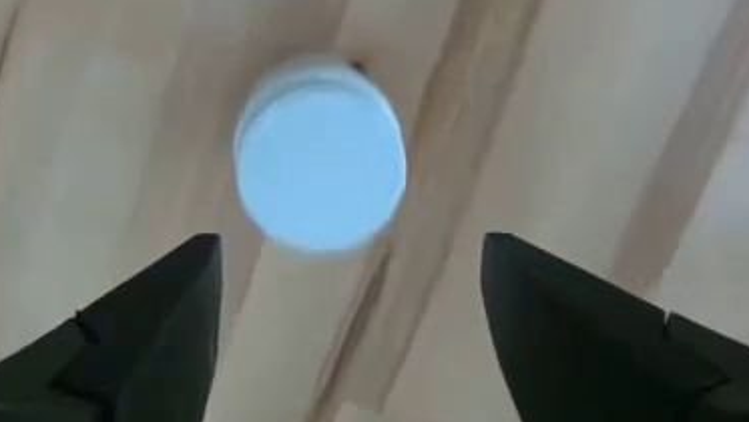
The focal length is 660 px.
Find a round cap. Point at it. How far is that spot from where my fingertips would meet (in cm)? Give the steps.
Where the fingertips would meet: at (368, 272), depth ≈ 10.9 cm
Round cap: at (320, 137), depth ≈ 13.3 cm
Ahead = object depth − fingertip depth = 13.3 − 10.9 = 2.4 cm
Right of the fingertips ≈ -0.7 cm
Down from the fingertips ≈ -2.3 cm
Straight-line distance = √(ahead² + right² + down²) = √(2.4² + (-0.7)² + (-2.3)²) = 3.4 cm
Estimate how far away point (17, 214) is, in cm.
20.6
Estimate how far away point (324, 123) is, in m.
0.13
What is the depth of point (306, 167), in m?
0.13
